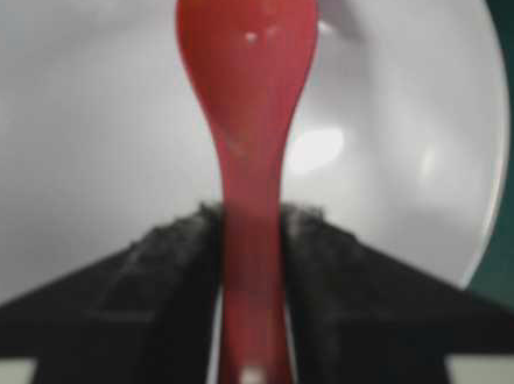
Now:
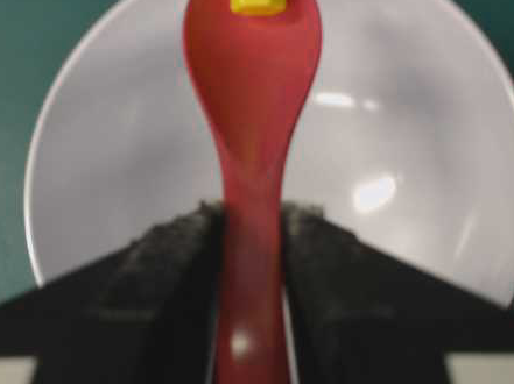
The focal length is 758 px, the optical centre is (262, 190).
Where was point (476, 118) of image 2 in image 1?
[448, 61]
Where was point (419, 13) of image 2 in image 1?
out of view
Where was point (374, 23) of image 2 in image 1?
out of view
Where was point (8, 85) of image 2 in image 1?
out of view
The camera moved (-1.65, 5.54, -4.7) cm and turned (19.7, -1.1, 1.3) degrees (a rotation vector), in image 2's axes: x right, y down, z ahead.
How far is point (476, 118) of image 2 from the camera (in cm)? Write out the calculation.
Match in image 1: (448, 61)
Lens distortion: small
Without the rotation = (448, 61) rotated by (-19.7, 1.1, -1.3) degrees = (464, 320)
Disparity in y = 320 - 118 = 202 px
Pixels from centre = 320 - 190 = 130 px
Depth = (focal length * move down - pixels from centre * move ahead) / disparity = (758 * 5.54 - 130 * (-4.7)) / 202 = (4199.32 - (-611)) / 202 = 4810.32 / 202 = 23.8 cm
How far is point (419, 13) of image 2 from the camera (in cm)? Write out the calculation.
Match in image 1: out of view, so can't triangulate
Estimated depth ≈ 24.0 cm
